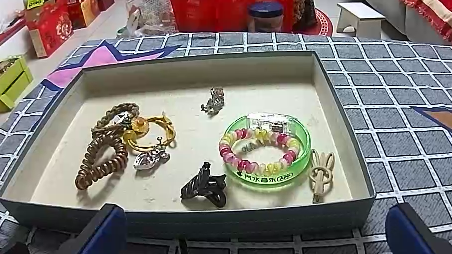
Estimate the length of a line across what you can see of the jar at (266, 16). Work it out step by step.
True size ≈ 8.7 cm
Opposite edges: (248, 16), (282, 16)
Size in pixels = 282 - 248 = 34 px
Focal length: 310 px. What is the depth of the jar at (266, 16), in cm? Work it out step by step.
Distance = focal length × true size / size in pixels = 310 × 8.7 / 34 = 79.3 cm
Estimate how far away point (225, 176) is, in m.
0.227
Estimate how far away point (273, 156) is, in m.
0.260
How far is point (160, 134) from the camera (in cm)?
28.6
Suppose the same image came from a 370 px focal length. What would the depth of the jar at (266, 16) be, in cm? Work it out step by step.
Distance = focal length × true size / size in pixels = 370 × 8.7 / 34 = 94.7 cm
